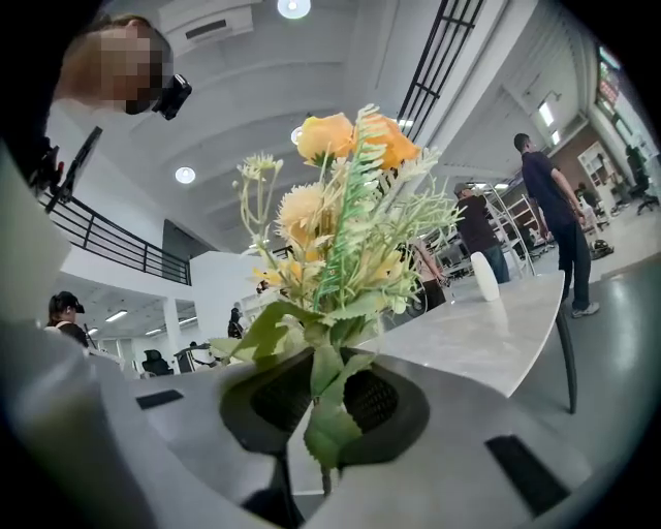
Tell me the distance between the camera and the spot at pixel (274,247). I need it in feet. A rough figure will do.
25 ft
